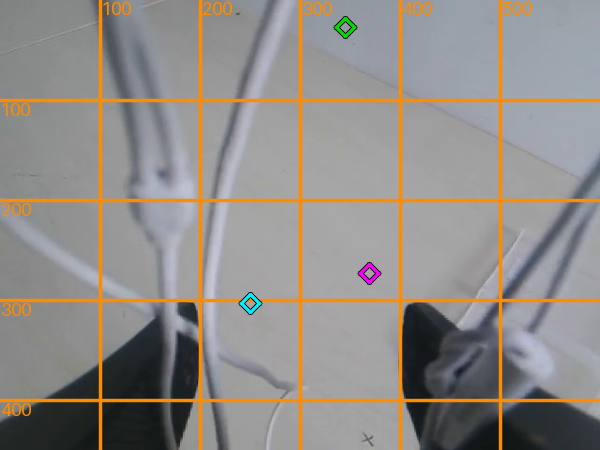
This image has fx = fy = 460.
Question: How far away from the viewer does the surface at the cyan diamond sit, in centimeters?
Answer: 39.6cm.

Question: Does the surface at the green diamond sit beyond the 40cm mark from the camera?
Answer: Yes.

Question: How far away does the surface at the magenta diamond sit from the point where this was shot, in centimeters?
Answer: 42.4cm.

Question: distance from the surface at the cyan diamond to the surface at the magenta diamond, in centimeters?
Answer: 11.2cm.

